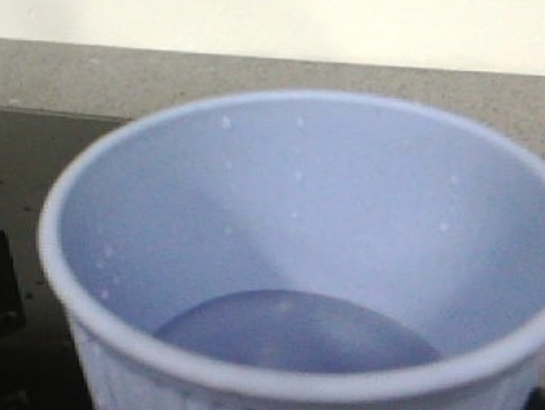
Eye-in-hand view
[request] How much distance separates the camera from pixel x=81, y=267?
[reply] Close to 118 mm.
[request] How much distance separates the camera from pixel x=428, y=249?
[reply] Close to 152 mm.
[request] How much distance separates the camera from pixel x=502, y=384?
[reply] Close to 97 mm.
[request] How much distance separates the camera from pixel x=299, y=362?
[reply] Close to 147 mm.
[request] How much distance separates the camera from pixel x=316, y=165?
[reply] Close to 155 mm.
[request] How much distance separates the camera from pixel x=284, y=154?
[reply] Close to 154 mm.
